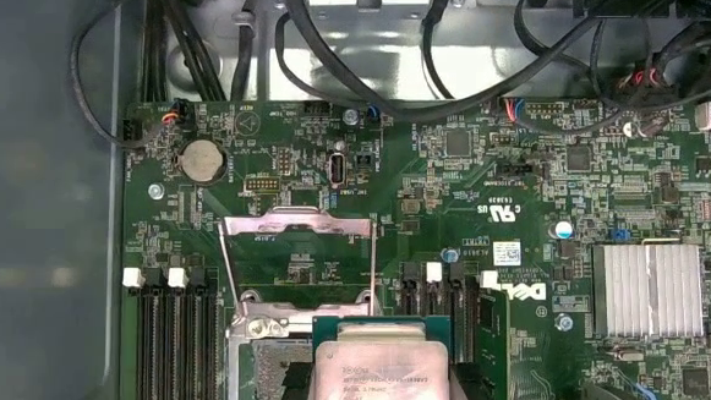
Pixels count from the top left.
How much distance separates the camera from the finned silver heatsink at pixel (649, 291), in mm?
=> 217 millimetres
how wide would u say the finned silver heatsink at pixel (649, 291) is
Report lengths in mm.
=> 47 millimetres
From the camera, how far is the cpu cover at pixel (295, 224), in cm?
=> 22.7 centimetres
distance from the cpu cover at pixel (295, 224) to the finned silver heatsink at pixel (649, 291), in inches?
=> 6.4 inches
